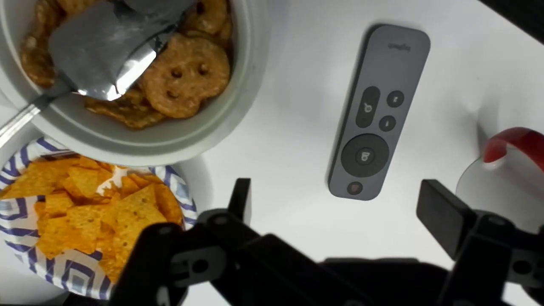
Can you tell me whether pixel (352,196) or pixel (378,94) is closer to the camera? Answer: pixel (378,94)
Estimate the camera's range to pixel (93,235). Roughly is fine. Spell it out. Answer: ten inches
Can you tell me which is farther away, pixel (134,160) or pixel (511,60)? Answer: pixel (511,60)
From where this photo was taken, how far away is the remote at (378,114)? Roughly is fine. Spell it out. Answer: ten inches
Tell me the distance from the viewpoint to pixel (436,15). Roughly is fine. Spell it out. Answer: nine inches
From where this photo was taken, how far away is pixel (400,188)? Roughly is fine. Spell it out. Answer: eleven inches
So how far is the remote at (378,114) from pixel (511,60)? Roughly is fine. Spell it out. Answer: four inches
